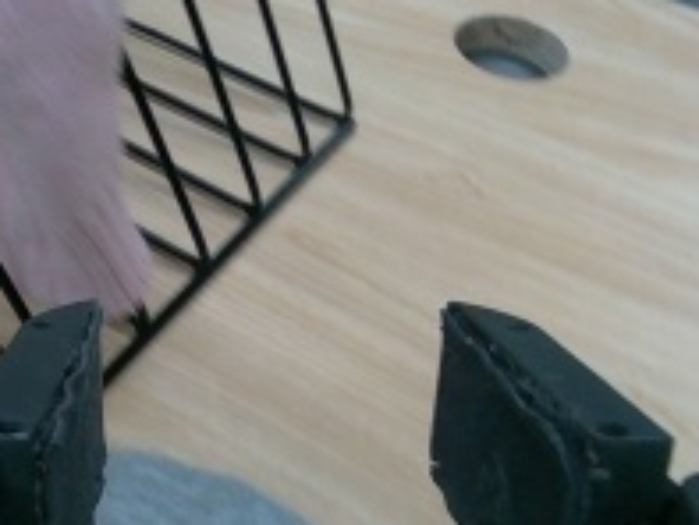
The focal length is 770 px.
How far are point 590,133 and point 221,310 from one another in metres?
0.17

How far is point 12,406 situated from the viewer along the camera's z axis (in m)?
0.07

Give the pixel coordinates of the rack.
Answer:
[218,101]

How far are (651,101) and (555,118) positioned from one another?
47mm

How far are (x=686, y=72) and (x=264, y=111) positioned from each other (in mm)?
189

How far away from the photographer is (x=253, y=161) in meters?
0.28

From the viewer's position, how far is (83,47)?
0.17 metres

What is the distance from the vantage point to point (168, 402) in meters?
0.21

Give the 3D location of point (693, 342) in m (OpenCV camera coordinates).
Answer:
(0.105, 0.026, 0.262)

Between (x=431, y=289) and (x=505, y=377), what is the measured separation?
175 millimetres

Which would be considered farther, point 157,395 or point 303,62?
point 303,62

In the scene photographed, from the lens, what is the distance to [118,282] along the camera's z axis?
20.1 cm

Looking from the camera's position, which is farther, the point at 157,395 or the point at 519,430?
the point at 157,395

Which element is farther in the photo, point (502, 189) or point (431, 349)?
point (502, 189)

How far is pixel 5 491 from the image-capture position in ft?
0.21

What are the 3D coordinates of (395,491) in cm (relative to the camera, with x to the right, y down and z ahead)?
(1.2, 6.1, 20.7)

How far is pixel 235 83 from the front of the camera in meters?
0.31

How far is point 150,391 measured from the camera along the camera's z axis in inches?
8.34
